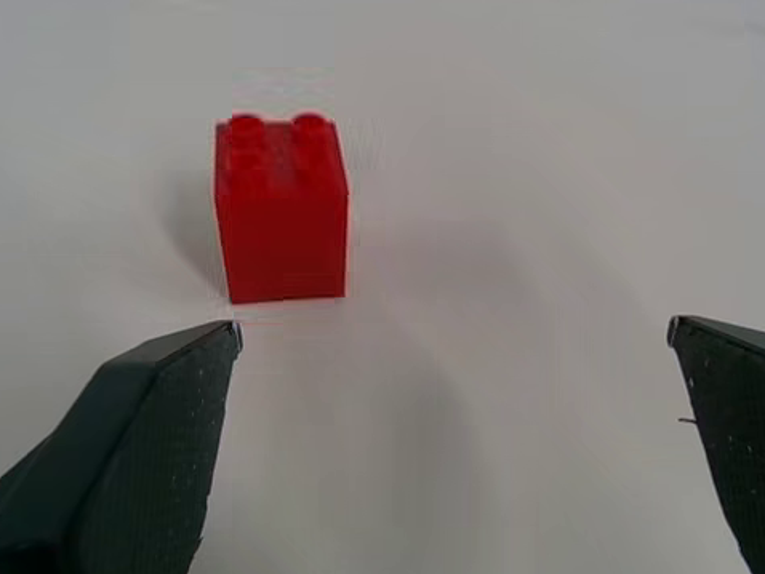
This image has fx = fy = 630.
<question>width of the red cube?
1) 62 millimeters
2) 28 millimeters</question>
<answer>2)</answer>
<question>how long the red cube in real life
1) 89 millimeters
2) 62 millimeters
3) 128 millimeters
4) 43 millimeters</question>
<answer>4)</answer>
